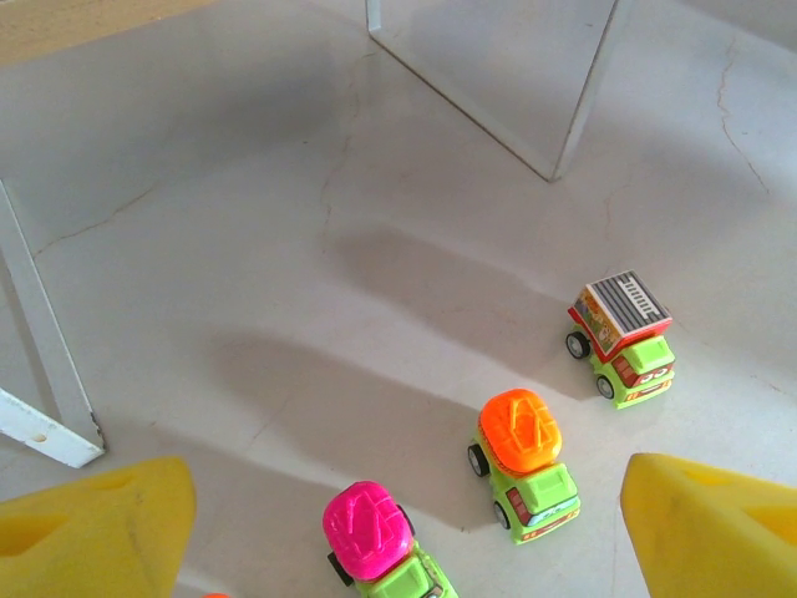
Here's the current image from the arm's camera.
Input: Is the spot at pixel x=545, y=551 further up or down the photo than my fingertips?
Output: down
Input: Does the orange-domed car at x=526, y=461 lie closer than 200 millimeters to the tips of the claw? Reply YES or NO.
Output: YES
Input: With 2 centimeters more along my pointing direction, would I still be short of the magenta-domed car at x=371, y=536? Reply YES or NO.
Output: YES
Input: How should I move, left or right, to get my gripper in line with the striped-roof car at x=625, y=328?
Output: right
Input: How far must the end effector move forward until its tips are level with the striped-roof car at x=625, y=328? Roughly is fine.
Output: approximately 11 centimeters
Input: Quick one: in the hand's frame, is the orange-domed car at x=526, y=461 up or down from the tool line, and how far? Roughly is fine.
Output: down by 5 centimeters
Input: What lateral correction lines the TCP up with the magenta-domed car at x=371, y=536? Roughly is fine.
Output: 1 centimeter left
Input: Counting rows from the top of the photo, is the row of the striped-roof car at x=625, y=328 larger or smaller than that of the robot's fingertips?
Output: smaller
